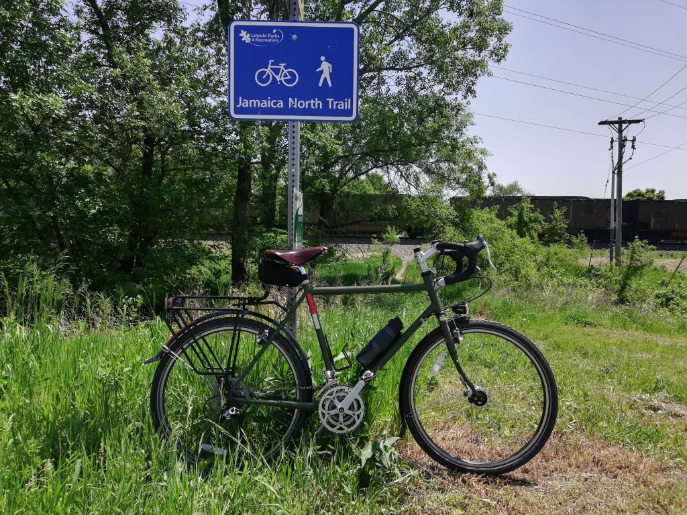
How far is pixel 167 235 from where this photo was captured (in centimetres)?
1180

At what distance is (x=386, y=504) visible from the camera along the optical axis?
6.79 ft

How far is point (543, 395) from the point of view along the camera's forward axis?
2.49 metres

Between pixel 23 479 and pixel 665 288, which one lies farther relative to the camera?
pixel 665 288

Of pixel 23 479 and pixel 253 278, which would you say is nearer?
pixel 23 479

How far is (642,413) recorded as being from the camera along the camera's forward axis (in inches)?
128

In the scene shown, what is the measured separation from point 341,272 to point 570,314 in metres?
7.59

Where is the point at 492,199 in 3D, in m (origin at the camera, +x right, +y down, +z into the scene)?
(10.01, -3.89, 30.81)

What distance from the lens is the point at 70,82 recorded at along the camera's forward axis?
9820mm

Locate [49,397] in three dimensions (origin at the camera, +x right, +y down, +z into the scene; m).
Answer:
(-1.56, 0.74, 2.44)

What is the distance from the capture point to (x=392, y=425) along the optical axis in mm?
2691

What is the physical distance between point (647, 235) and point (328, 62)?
3906 centimetres

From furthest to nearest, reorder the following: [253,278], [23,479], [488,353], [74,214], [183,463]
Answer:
[253,278]
[74,214]
[488,353]
[183,463]
[23,479]

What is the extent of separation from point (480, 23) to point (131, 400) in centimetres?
1599

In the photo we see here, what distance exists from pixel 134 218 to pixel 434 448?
10928mm

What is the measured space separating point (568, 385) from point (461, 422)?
56.1 inches

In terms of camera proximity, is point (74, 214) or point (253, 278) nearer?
point (74, 214)

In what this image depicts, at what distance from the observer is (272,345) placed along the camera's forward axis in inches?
97.7

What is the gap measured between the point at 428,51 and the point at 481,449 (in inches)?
577

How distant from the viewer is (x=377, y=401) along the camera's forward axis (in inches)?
106

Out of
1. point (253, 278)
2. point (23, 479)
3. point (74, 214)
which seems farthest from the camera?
point (253, 278)

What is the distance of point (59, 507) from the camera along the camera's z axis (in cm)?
163

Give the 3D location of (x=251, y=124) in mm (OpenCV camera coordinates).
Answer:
(-2364, -3438, 11859)
